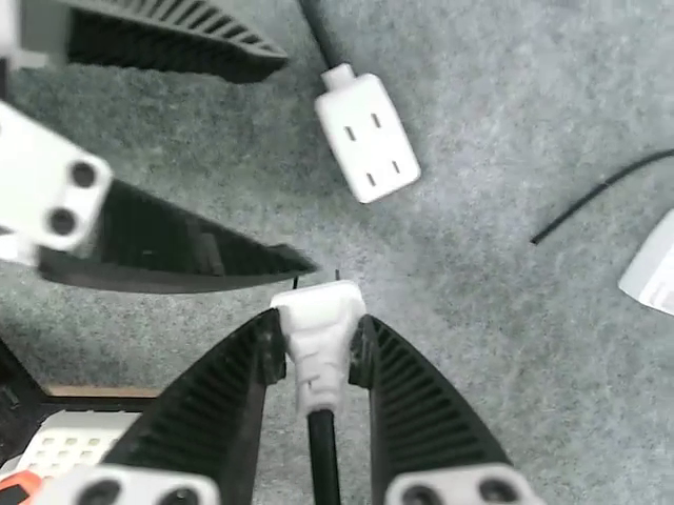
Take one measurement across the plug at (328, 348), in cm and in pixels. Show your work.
True size ≈ 2.9 cm
Opposite edges: (313, 286), (342, 400)
Apparent size = √((342 − 313)² + (400 − 286)²) = 118 px
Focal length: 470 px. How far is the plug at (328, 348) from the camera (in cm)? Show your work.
Depth = focal length × true size ÷ apparent size = 470 × 2.9 ÷ 118 = 11.6 cm
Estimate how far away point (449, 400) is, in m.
0.093
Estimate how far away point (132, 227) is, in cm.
10.0
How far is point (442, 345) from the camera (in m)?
0.254
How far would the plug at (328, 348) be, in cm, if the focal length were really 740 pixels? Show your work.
Depth = focal length × true size ÷ apparent size = 740 × 2.9 ÷ 118 = 18.2 cm
